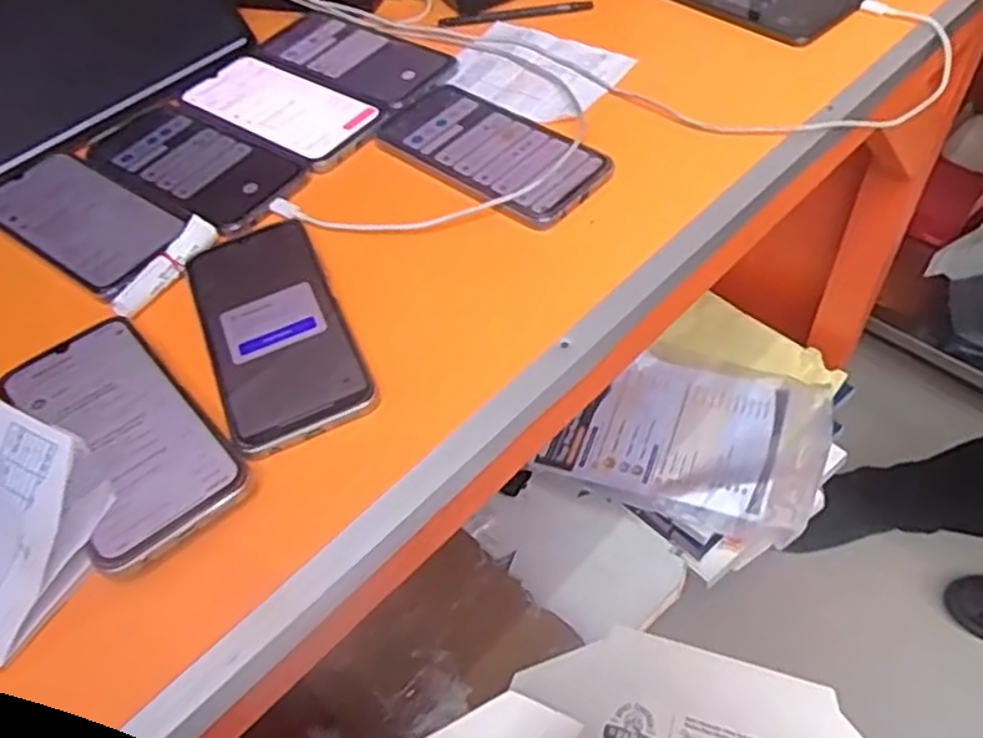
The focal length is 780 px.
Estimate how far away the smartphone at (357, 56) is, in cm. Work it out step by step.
Opposite edges: (281, 29), (435, 86)
Physical span across the line of sight: about 13.7 cm
Span in the image = sqrt((435 - 281)^2 + (86 - 29)^2) = 164 px
Depth = focal length * physical span / span in the image = 780 * 13.7 / 164 = 65.2 cm
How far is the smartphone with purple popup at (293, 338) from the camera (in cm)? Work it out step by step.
Opposite edges: (228, 240), (312, 434)
Physical span across the line of sight: about 12.6 cm
Span in the image = sqrt((312 - 228)^2 + (434 - 240)^2) = 211 px
Depth = focal length * physical span / span in the image = 780 * 12.6 / 211 = 46.6 cm
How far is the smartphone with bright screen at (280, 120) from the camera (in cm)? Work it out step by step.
Opposite edges: (216, 71), (358, 144)
Physical span across the line of sight: about 12.6 cm
Span in the image = sqrt((358 - 216)^2 + (144 - 71)^2) = 160 px
Depth = focal length * physical span / span in the image = 780 * 12.6 / 160 = 61.4 cm
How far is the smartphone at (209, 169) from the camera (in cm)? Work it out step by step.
Opposite edges: (85, 154), (307, 173)
Physical span across the line of sight: about 16.4 cm
Span in the image = sqrt((307 - 85)^2 + (173 - 154)^2) = 223 px
Depth = focal length * physical span / span in the image = 780 * 16.4 / 223 = 57.4 cm
